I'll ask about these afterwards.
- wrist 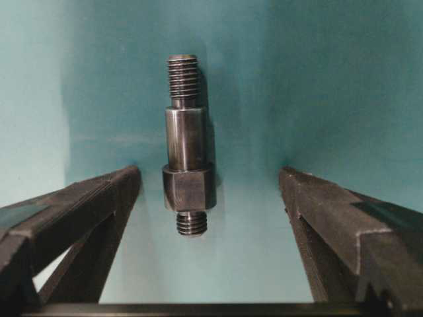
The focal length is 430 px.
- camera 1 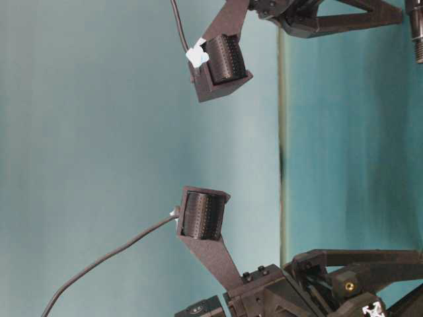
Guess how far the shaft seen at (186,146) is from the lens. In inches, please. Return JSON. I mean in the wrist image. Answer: {"estimate_in": 5.9}
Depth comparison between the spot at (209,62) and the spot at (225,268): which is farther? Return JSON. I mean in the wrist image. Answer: {"estimate": "spot at (225,268)"}
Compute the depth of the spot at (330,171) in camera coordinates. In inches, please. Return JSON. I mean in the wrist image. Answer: {"estimate_in": 6.6}
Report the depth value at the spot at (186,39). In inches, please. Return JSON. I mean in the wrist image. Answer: {"estimate_in": 5.8}
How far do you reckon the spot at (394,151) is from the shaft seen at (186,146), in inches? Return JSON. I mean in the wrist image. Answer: {"estimate_in": 3.3}
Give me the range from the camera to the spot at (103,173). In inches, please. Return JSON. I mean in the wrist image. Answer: {"estimate_in": 6.3}
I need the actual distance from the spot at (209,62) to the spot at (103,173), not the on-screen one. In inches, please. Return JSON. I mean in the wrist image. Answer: {"estimate_in": 2.2}
